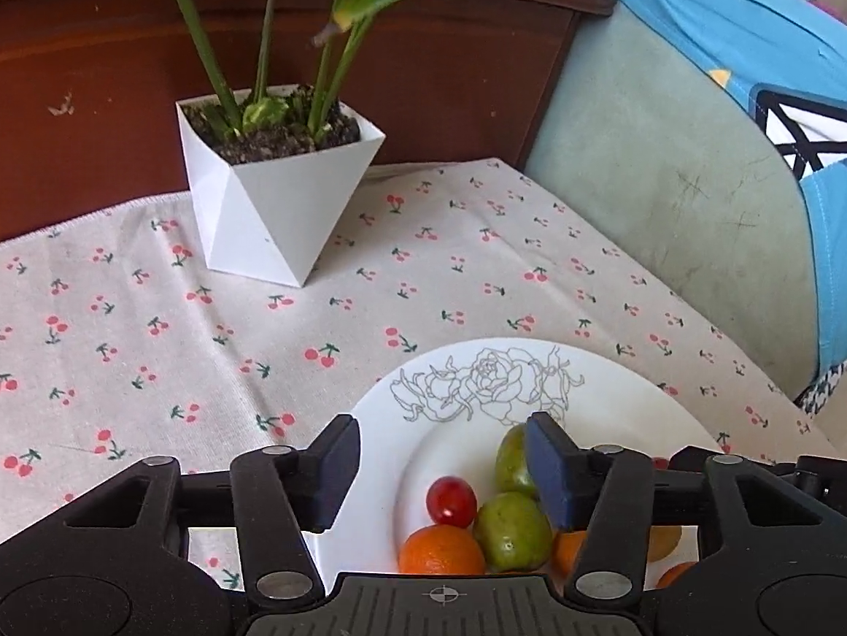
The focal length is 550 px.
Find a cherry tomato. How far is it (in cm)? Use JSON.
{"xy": [451, 502], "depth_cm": 19.1}
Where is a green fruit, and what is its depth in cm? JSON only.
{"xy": [513, 531], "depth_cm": 18.0}
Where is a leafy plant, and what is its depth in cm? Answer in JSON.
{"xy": [268, 199], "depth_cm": 23.7}
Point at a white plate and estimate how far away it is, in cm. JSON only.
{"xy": [627, 396], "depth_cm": 26.9}
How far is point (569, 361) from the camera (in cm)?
27.5
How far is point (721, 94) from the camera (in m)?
0.342
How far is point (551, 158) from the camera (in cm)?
48.4
